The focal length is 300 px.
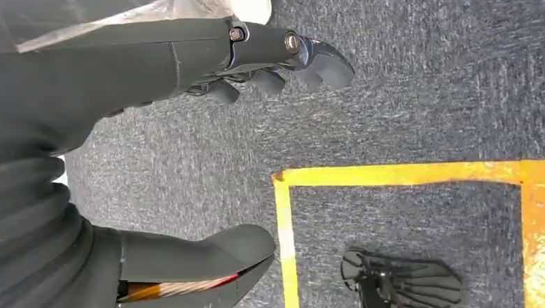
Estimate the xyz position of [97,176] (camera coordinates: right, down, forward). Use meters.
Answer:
(-0.638, 0.083, 1.090)

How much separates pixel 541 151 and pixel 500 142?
57 millimetres

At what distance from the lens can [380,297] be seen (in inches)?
22.75

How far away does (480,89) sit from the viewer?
0.504 m

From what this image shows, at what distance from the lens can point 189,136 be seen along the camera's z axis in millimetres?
848

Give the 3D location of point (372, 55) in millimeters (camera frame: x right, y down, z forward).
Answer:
(195, -192, 583)

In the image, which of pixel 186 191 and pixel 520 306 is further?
pixel 186 191

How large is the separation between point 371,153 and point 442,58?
21.2 cm

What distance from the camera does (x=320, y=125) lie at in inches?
25.75

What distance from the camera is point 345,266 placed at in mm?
655

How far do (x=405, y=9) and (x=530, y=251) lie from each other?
476mm

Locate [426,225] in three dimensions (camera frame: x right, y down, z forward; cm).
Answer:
(29.7, 13.8, 57.4)

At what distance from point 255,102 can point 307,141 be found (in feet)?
0.540

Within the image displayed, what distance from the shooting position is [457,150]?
1.746 ft

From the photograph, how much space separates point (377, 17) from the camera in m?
0.570

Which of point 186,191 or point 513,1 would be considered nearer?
point 513,1

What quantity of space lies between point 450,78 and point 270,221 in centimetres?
49.2

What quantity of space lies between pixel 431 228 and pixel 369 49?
0.367m

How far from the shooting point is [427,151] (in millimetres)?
556

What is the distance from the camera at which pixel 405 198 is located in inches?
23.07

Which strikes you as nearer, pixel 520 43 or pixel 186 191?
pixel 520 43
